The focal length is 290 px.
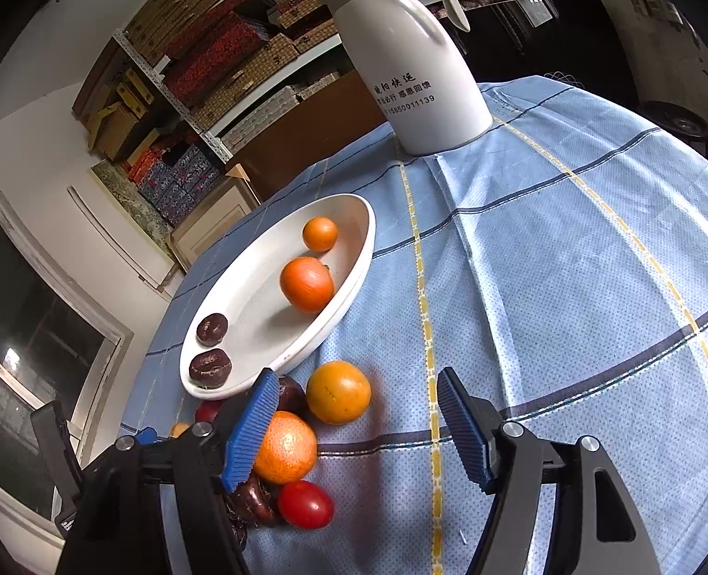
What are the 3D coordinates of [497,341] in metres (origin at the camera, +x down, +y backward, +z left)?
(0.029, -0.140, -0.078)

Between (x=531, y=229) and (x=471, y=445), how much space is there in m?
0.16

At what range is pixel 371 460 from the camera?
13.5 cm

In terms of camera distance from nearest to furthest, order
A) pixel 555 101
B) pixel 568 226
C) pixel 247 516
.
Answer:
pixel 247 516 < pixel 568 226 < pixel 555 101

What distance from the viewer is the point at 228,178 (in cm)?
113.6

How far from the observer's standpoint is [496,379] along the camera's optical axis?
0.417 ft

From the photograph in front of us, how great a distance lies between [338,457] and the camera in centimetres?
14.8

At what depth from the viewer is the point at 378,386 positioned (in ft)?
0.54

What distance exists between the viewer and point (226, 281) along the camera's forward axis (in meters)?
0.36

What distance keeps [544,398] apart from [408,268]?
142 mm

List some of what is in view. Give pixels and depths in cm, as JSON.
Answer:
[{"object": "red tomato", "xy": [306, 502], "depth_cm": 11.3}, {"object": "orange", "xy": [338, 391], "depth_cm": 14.7}]

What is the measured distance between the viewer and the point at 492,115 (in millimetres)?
326

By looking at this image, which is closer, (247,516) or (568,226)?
(247,516)

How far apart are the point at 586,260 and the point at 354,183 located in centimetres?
33.8

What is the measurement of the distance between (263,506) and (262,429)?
2.96 inches

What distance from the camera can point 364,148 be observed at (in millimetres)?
498

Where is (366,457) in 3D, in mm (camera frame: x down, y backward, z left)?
(94, -138, -6)

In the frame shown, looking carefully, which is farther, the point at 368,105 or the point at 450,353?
the point at 368,105
